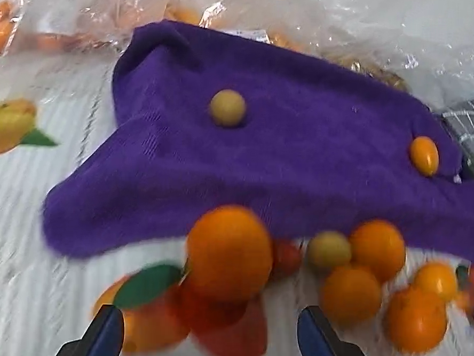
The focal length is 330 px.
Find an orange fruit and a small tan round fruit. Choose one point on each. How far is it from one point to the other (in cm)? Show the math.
Orange fruit: at (229, 245), depth ≈ 13.4 cm
Small tan round fruit: at (226, 105), depth ≈ 21.9 cm
Gap in the image plane ≈ 9.2 cm
Depth gap = 21.9 - 13.4 = 8.5 cm
Straight-line distance = √(gap in the image plane² + depth gap²) = √(9.2² + 8.5²) = 12.5 cm
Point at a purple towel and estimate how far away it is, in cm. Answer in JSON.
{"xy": [318, 153], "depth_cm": 24.4}
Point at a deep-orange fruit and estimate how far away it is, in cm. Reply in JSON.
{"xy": [416, 317], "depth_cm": 15.1}
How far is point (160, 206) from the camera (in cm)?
15.5
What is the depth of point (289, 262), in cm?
15.8
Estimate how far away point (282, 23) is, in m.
0.318
